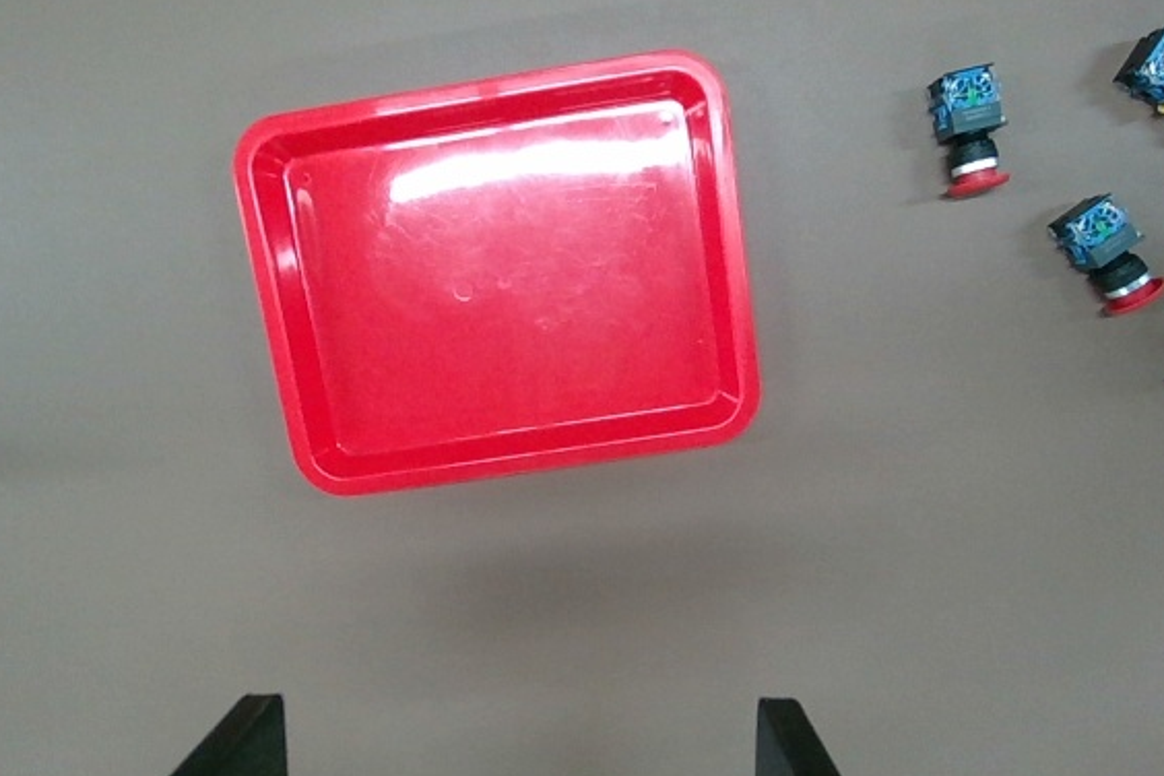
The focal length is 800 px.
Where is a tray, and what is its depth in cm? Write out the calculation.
Location: (500, 265)
Edge pixels: (263, 312), (741, 239)
Size in the image = √((741 − 263)² + (312 − 239)²) = 484 px
True size ≈ 32.9 cm
Depth = focal length × true size / size in the image = 800 × 32.9 / 484 = 54.4 cm
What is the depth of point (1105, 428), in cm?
57.9
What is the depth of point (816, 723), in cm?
62.1
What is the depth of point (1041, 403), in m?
0.577
